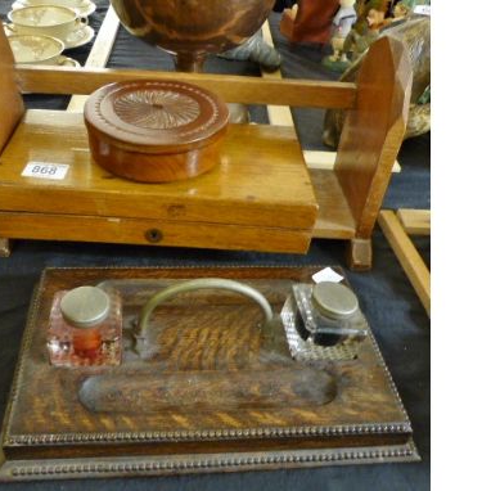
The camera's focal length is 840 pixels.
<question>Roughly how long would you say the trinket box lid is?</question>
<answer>126 millimetres</answer>
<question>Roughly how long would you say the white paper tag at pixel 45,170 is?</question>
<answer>41 millimetres</answer>
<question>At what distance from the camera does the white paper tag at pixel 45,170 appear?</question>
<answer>747 millimetres</answer>
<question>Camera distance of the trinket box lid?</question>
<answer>734 millimetres</answer>
